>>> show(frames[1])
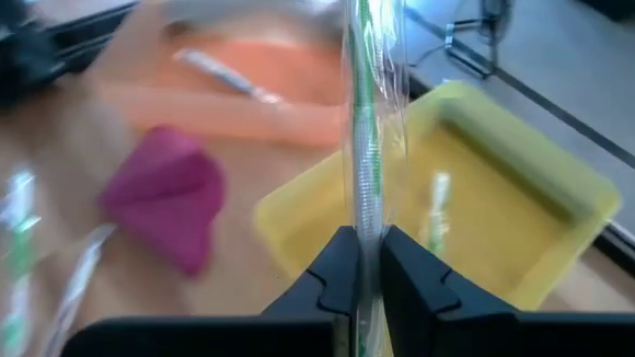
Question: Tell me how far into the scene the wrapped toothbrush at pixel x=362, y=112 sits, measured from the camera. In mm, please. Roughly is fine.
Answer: ~87mm

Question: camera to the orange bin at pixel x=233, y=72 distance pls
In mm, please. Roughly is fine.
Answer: ~439mm

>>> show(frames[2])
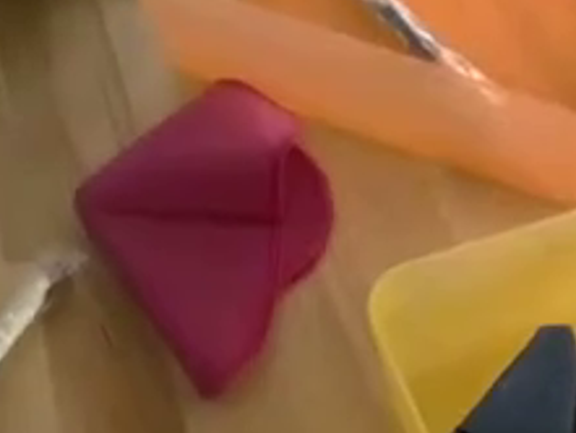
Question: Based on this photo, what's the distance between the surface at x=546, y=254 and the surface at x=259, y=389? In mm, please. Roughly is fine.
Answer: ~126mm

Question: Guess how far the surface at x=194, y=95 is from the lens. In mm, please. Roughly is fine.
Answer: ~458mm

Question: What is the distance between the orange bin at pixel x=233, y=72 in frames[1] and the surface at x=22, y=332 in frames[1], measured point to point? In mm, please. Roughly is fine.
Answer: ~316mm

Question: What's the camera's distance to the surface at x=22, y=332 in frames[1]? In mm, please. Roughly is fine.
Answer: ~275mm

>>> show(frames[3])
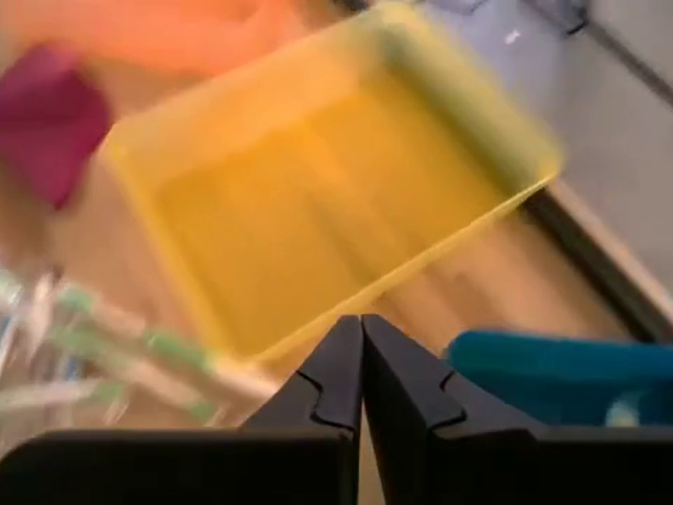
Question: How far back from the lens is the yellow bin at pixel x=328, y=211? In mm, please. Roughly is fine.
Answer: ~343mm

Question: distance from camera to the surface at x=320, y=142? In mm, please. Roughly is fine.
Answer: ~367mm

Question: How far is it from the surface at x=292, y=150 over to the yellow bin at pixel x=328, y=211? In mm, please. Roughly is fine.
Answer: ~62mm

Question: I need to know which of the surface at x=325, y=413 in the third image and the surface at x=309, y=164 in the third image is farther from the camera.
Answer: the surface at x=309, y=164 in the third image

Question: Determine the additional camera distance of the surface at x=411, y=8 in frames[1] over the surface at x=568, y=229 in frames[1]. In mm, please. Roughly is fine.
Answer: ~1805mm

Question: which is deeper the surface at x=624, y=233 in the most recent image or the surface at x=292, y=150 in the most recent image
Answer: the surface at x=624, y=233 in the most recent image

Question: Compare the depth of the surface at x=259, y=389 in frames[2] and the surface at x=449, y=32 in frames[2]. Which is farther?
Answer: the surface at x=449, y=32 in frames[2]

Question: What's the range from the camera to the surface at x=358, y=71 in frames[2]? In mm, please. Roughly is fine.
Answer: ~393mm

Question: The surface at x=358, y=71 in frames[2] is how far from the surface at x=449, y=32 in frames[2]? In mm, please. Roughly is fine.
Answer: ~107mm

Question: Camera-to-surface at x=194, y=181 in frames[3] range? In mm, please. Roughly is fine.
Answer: ~348mm

